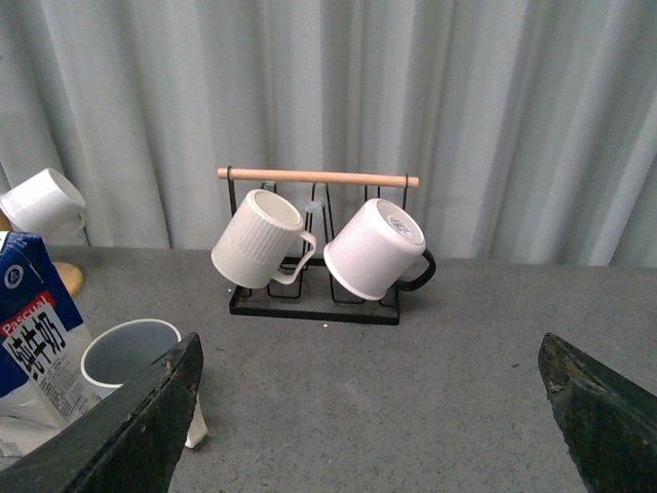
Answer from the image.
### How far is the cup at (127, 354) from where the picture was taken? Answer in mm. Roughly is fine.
~387 millimeters

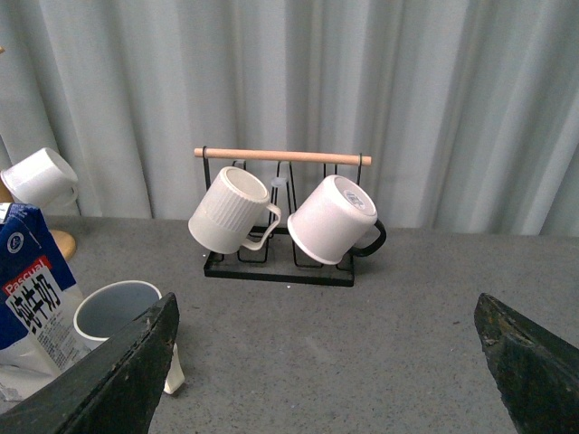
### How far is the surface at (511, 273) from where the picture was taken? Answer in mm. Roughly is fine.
~574 millimeters

